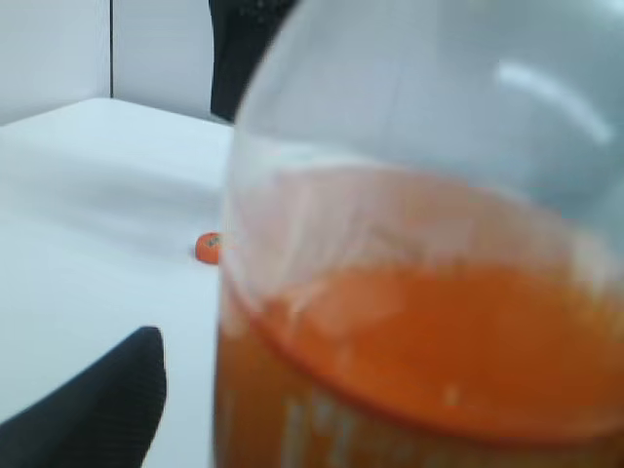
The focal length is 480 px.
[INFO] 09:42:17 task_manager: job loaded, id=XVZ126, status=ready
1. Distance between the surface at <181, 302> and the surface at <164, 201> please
About 14.7 cm.
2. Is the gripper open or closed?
It looks open
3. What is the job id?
XVZ126
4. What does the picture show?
A clear container partly filled with orange liquid is close to the camera, with a small orange object on a white surface behind it and a dark gripper finger at the lower left.
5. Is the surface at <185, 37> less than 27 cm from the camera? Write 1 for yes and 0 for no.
0
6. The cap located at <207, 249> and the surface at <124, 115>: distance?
About 34.1 cm.
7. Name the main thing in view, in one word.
Bottle
